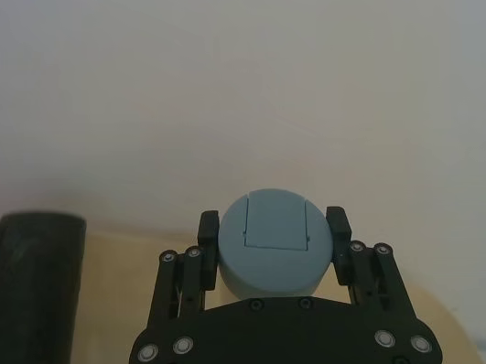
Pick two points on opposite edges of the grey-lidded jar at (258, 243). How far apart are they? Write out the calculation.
Real size ≈ 4.7 cm
Endpoints: (219, 246), (331, 239)
Size in pixels = √((331 − 219)² + (246 − 239)²) = 112 px
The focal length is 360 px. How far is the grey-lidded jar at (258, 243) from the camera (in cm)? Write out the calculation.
Depth = focal length × real size / size in pixels = 360 × 4.7 / 112 = 15.1 cm
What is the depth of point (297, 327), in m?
0.102
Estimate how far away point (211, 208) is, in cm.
23.8
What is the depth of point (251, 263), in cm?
14.4
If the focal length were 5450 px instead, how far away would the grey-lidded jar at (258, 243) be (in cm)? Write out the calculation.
Depth = focal length × real size / size in pixels = 5450 × 4.7 / 112 = 228.7 cm
